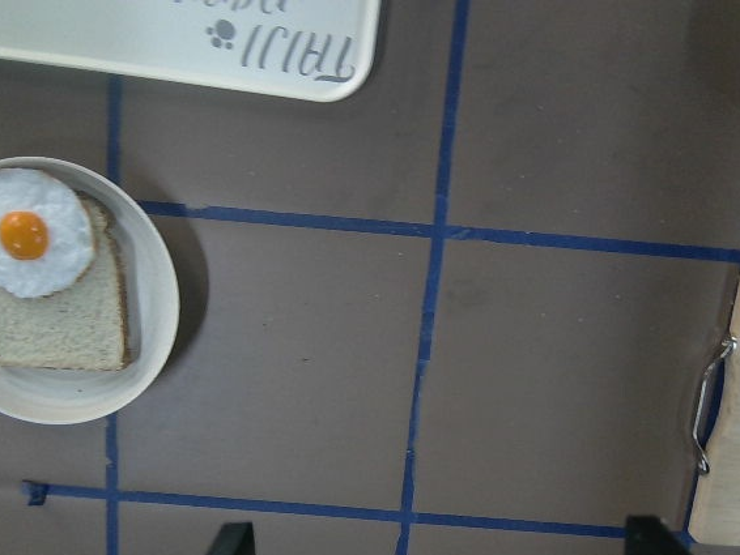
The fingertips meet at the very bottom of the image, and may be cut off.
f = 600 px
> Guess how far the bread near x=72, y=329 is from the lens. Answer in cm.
It's about 45.9 cm away.
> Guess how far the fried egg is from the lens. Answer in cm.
It's about 42.8 cm away.
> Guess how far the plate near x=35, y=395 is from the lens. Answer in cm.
It's about 47.8 cm away.
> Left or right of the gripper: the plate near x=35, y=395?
Left for the plate near x=35, y=395.
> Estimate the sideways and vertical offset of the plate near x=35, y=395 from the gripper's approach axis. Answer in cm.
The sideways and vertical offset from the gripper's axis to the plate near x=35, y=395 is 29.5 cm left and 3.6 cm down.
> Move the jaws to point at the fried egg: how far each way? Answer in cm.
Move the gripper 27.0 cm left and 9.8 cm up.
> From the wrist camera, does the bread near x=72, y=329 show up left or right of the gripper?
Looks like left.
